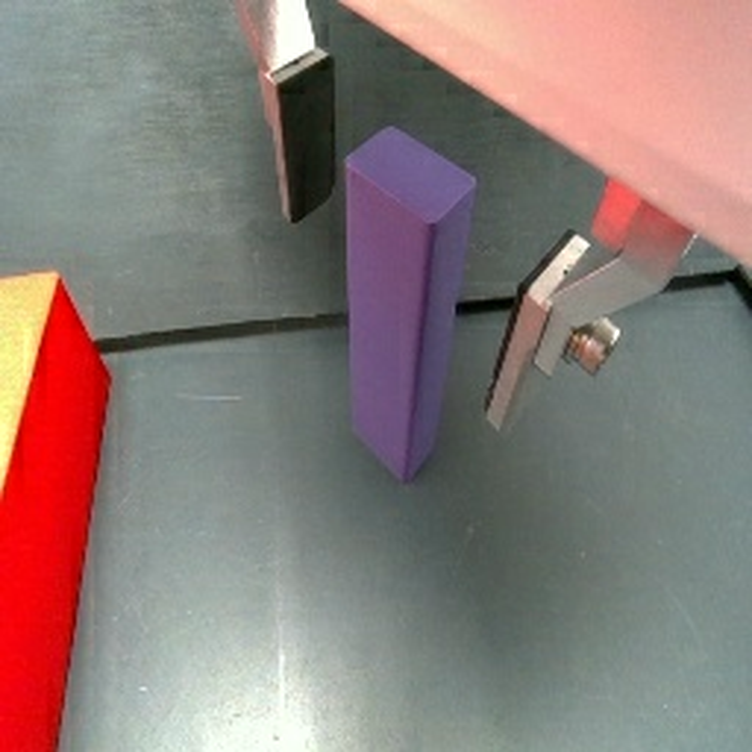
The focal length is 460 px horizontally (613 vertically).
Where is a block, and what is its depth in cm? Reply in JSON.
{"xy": [409, 207], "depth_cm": 11.8}
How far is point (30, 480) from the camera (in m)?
0.15
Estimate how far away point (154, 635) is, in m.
0.16
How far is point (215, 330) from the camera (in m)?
0.23
